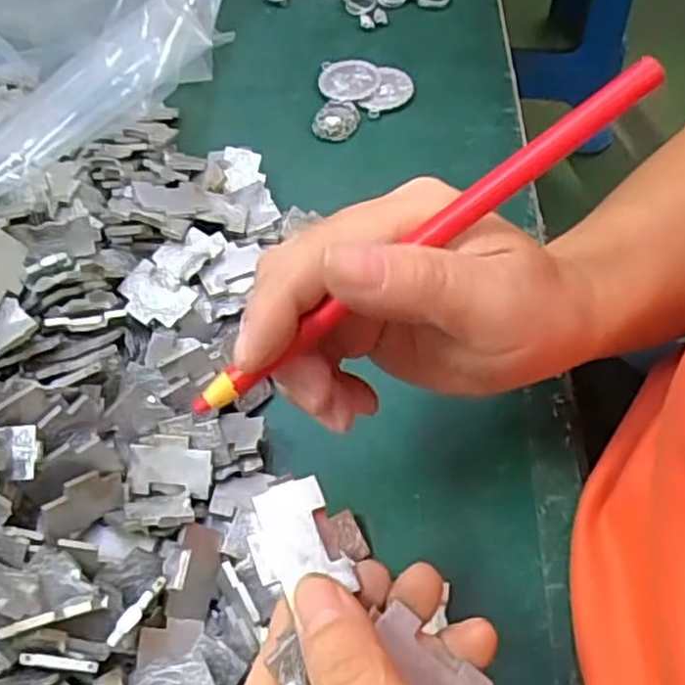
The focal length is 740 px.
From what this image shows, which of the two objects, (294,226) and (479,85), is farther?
(479,85)

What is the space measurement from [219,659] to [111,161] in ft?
0.831

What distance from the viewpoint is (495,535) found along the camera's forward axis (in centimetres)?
30.8

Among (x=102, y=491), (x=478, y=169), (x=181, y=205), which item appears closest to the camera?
(x=102, y=491)

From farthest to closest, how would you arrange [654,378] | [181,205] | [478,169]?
[478,169], [181,205], [654,378]

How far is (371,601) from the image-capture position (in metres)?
0.205

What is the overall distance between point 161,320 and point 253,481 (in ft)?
0.268

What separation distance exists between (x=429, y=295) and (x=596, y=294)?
8.6 centimetres

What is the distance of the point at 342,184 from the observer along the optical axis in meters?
0.408

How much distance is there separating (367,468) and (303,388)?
0.380ft

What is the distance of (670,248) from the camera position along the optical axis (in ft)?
0.884

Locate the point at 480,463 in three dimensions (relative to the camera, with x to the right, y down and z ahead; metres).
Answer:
(0.061, 0.053, 0.325)

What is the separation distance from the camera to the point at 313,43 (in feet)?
1.527

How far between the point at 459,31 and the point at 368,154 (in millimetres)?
123

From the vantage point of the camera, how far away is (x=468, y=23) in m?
0.476

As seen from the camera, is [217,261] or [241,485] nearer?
[241,485]

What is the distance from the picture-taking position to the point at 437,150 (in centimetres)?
41.6

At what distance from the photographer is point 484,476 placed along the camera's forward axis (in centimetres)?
32.3

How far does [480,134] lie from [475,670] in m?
0.306

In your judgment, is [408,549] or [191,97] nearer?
[408,549]

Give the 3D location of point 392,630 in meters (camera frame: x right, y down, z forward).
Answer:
(0.014, 0.078, 0.201)

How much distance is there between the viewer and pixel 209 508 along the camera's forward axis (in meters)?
0.300

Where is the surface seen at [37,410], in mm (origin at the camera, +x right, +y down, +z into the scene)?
(-119, 26, 285)
